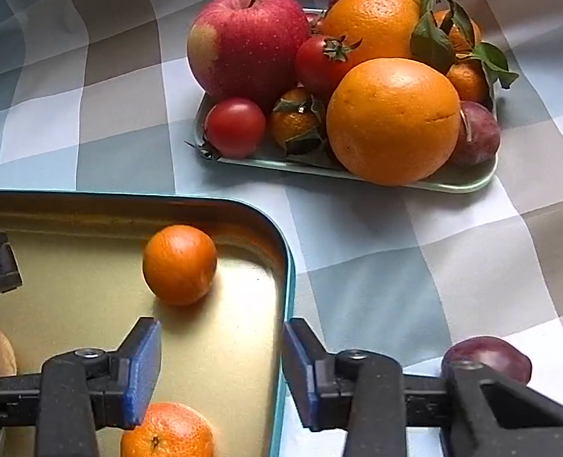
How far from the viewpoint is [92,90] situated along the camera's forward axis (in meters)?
0.36

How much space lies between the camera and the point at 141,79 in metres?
0.36

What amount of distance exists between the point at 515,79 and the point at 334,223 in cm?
15.8

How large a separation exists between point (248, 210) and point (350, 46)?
0.10 m

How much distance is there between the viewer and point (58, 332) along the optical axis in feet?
0.85

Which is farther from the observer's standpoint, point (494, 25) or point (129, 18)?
point (129, 18)

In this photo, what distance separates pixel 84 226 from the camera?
0.28m

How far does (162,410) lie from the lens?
210mm

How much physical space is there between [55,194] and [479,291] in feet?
0.77

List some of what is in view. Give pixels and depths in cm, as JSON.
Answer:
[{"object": "pale plate", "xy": [460, 180], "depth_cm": 28.6}, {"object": "apple", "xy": [248, 46], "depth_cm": 27.0}]

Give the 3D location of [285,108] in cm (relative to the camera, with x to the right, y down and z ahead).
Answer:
(0.3, -6.7, 28.3)

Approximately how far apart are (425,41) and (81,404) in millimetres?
262

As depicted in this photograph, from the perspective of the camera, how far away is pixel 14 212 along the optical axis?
0.28 m

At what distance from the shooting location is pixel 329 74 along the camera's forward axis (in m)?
0.26

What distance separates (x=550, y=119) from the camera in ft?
1.03

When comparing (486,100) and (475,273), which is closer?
(475,273)

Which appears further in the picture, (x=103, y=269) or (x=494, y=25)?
(x=494, y=25)

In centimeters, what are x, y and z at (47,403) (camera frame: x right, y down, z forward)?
(-3.7, 2.9, 7.4)
